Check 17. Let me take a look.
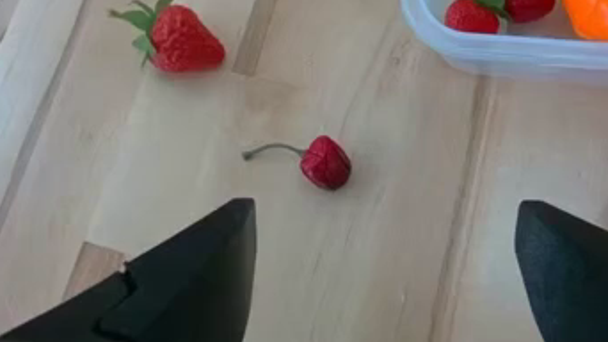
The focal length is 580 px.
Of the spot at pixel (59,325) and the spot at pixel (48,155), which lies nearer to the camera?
the spot at pixel (59,325)
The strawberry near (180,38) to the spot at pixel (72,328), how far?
22.0 cm
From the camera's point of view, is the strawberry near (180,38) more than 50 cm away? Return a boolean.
false
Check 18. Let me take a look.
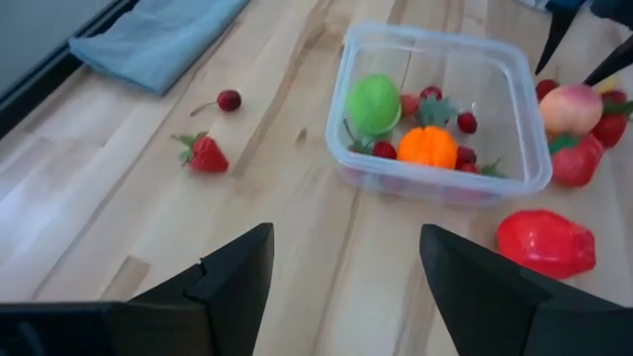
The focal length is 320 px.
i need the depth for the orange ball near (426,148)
27.7 cm
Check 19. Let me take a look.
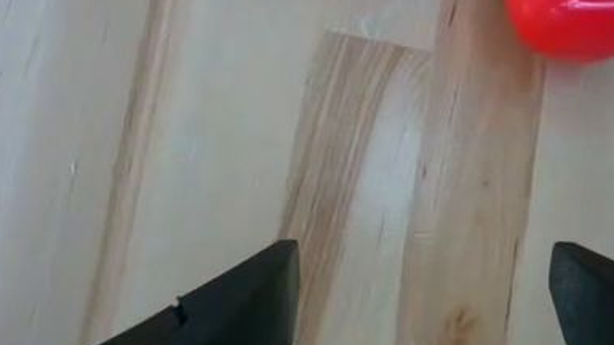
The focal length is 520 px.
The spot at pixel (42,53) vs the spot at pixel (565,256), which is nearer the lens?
the spot at pixel (565,256)
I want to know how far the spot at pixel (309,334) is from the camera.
17.8 cm
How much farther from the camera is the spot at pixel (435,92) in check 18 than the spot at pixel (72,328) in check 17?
27.1 cm
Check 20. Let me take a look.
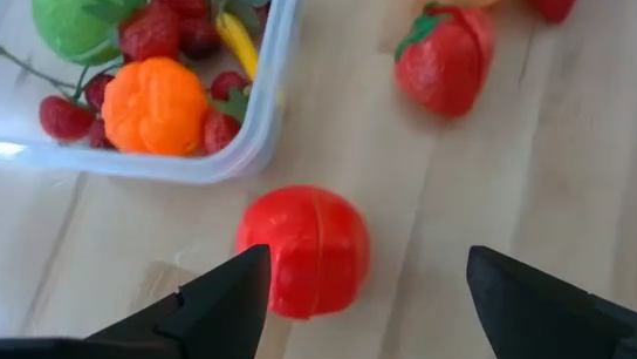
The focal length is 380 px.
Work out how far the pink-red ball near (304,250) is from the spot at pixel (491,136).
11.6 cm
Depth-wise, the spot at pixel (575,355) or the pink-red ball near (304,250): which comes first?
the spot at pixel (575,355)
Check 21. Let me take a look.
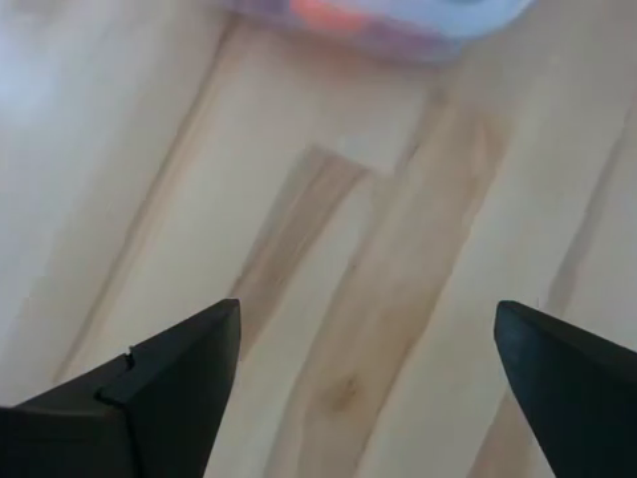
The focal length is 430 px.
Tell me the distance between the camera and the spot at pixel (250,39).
21.0 cm
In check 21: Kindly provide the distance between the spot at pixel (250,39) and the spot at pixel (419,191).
11.0 cm
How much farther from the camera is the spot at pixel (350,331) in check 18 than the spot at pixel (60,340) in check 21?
3.2 cm
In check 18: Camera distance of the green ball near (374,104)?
29.1 cm
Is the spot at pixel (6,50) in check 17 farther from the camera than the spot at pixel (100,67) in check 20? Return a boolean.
true
